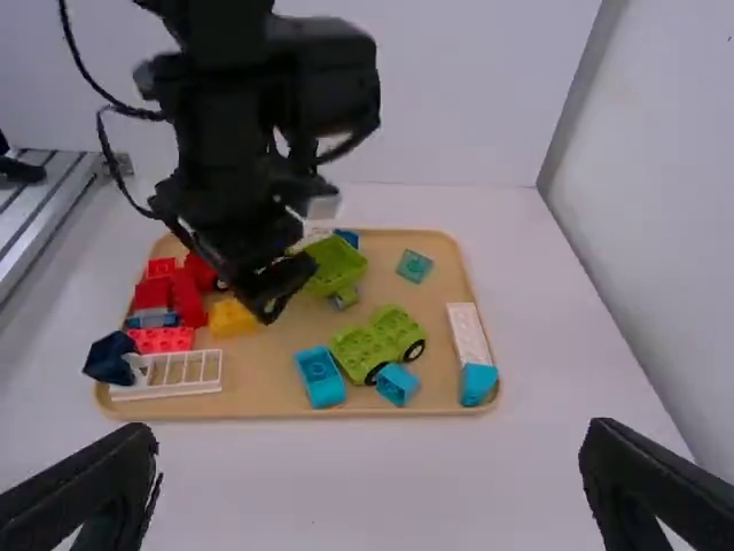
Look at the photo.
Q: Which is nearer to us in this shot, the spot at pixel (404, 38) or the spot at pixel (539, 165)?
A: the spot at pixel (404, 38)
Q: Range to the spot at pixel (228, 414)?
A: 15.7 inches
Q: Estimate, in the real 3D scene, the distance from the spot at pixel (404, 38) to the spot at pixel (24, 418).
A: 22.6 inches
